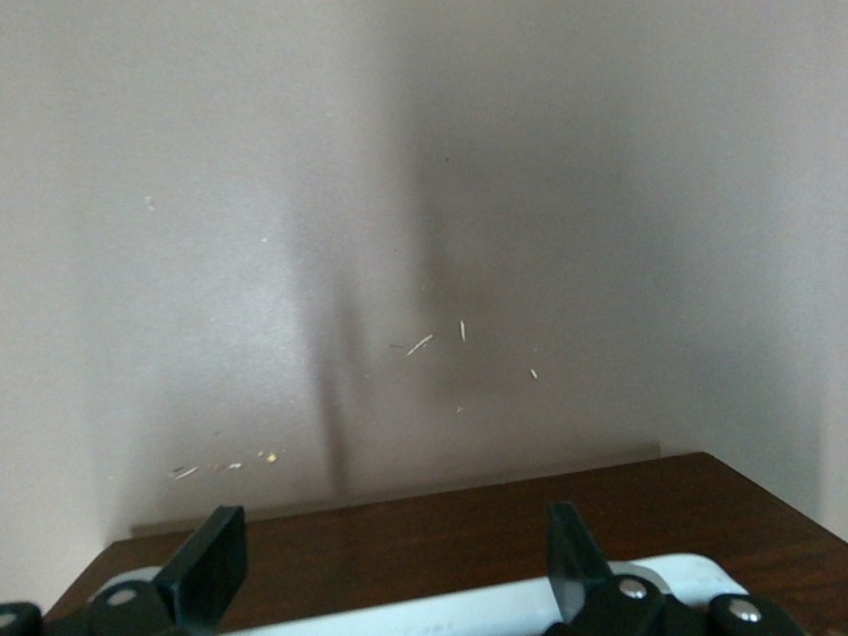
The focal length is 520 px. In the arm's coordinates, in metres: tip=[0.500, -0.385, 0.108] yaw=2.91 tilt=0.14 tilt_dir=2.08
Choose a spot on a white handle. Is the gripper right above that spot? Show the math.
White handle: at (463, 607)
Going straight down, the gripper lands at: (389, 399)
Error right in the image ≈ 0.019 m
Error up in the image ≈ -0.022 m
Image right, in the arm's axes = (cos(yaw), sin(yaw)) = (cos(2.91), sin(2.91)) = (-0.973, 0.230)
Image up, in the arm's axes = (-sin(yaw), cos(yaw)) = (-0.230, -0.973)
Move = error right · image right + error up · image up = 0.019 · (-0.973, 0.230) + (-0.022) · (-0.230, -0.973) = (-0.013, 0.026) m
New position = tip + move = (0.500, -0.385) + (-0.013, 0.026) = (0.487, -0.359) m
Distance to move = √((-0.013)² + 0.026²) = 0.029 m
Lined up (within 0.02 m)? 0.029 ≥ 0.02, so no
